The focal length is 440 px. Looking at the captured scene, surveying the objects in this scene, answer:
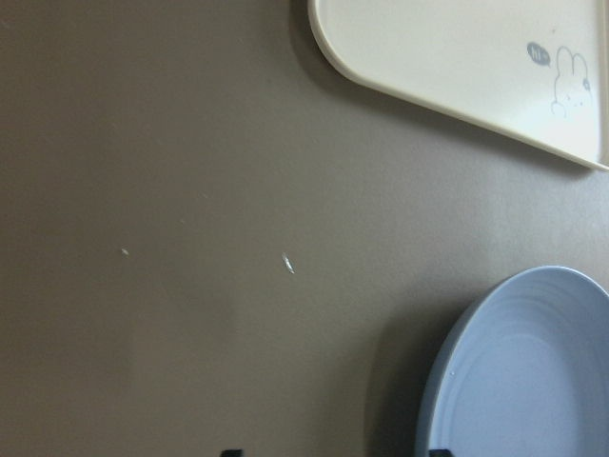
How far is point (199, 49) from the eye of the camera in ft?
0.745

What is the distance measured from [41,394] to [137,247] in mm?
72

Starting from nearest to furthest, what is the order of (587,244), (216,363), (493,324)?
(216,363)
(493,324)
(587,244)

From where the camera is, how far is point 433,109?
0.299 meters

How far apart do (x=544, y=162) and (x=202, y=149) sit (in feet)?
0.929

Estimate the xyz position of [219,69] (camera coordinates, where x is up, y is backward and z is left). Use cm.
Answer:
(8.5, -23.1, 4.5)

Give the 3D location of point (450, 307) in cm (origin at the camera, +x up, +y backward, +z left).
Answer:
(-5.1, -29.2, -9.6)

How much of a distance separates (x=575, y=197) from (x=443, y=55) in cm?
17.9

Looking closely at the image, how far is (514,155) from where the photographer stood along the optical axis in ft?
1.119

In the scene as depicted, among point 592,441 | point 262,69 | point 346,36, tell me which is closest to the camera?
point 262,69

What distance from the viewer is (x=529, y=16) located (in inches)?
14.69

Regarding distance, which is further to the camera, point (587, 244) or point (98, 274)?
point (587, 244)

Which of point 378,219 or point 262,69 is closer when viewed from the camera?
point 262,69

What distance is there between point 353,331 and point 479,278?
0.364 feet

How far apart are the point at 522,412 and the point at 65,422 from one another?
0.281 metres

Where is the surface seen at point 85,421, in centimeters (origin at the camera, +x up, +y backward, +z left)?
(-8.2, -18.9, 9.4)

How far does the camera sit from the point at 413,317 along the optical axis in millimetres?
277

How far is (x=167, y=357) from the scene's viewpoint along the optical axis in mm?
207

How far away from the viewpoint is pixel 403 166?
11.20 inches

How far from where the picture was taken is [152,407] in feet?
0.663

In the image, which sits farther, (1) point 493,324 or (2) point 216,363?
(1) point 493,324

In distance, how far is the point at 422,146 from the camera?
0.294 metres

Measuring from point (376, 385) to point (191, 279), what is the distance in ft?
0.412
